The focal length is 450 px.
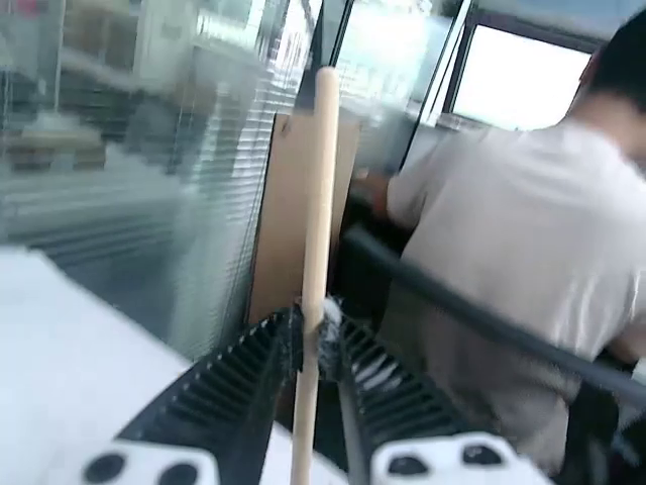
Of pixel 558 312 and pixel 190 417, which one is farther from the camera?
pixel 558 312

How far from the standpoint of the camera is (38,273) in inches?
24.74

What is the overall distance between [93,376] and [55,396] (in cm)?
4.3

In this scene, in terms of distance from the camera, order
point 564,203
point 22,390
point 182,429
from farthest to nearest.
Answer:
point 564,203 > point 22,390 > point 182,429

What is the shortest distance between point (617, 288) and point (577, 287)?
0.157 ft

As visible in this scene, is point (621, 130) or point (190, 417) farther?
point (621, 130)

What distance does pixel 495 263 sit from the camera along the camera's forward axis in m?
0.674

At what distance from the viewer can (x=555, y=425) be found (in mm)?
651

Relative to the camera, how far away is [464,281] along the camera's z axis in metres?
0.698

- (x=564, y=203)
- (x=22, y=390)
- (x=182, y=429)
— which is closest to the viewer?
(x=182, y=429)

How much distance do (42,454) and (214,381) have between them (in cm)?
41.8

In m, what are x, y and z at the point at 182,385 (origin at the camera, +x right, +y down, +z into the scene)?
(-0.032, 0.031, 0.098)

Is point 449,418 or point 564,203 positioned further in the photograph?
point 564,203

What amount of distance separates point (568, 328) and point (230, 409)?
0.647 meters

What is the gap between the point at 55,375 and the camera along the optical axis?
0.489 metres

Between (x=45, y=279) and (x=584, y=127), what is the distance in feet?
2.617

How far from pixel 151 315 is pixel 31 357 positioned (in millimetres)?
640

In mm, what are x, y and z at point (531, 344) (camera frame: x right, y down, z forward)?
(238, 121, 546)

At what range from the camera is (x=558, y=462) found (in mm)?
669

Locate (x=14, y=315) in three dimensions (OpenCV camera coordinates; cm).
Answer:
(-38.2, 8.7, 54.7)

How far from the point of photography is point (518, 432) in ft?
2.173

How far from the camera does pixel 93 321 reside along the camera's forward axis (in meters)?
0.577

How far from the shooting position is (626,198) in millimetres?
613
